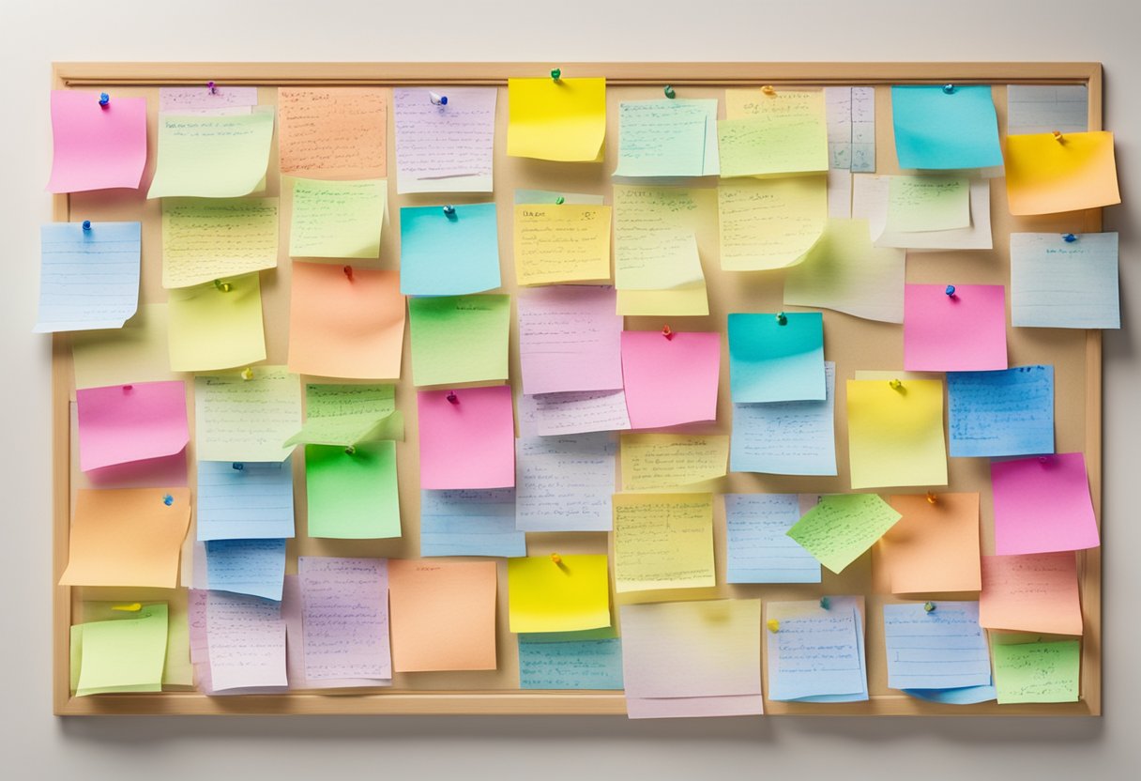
[request] Along whichever side is longest, how long is the pink sticky note @ column 130, row 422?
[reply] 0.080 metres
[request] Does the sticky note @ column 692, row 659 stretch wider than 0.2 metres? (Y/N)
[reply] N
[request] Estimate the actual length of the yellow sticky note @ column 1060, row 173.
[reply] 0.080 metres
[request] Would the teal sticky note @ column 945, row 127 go between two walls 0.04 metres apart? (Y/N)
[reply] N
